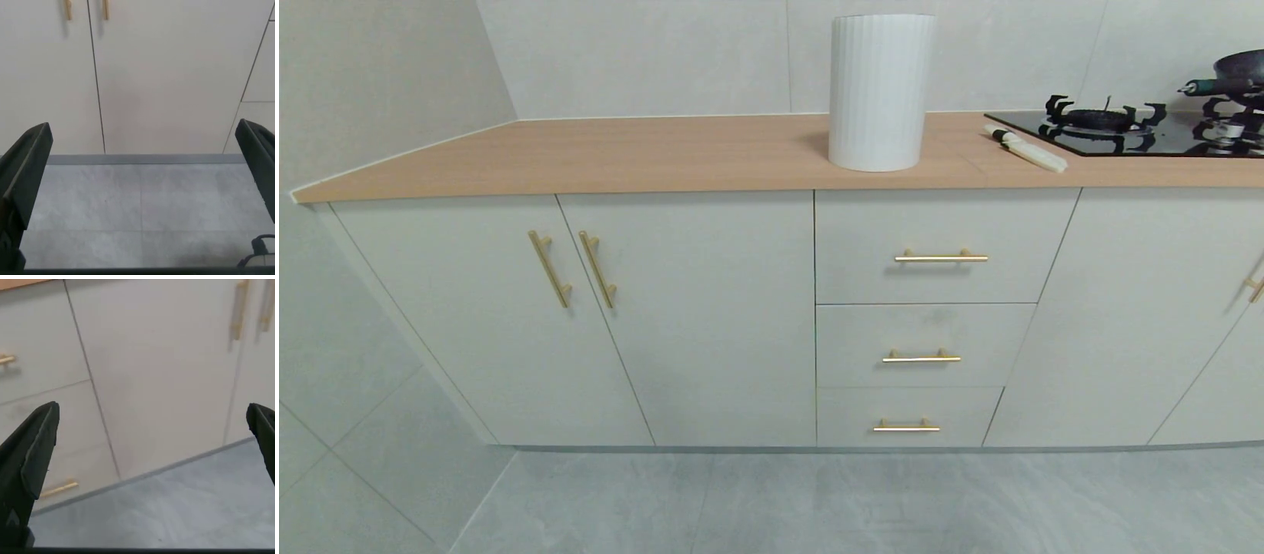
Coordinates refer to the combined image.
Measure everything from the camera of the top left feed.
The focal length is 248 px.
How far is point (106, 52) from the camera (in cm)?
62.3
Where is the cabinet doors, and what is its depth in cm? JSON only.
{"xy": [173, 69], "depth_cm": 66.0}
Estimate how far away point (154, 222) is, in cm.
83.8
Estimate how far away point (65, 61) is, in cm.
63.7
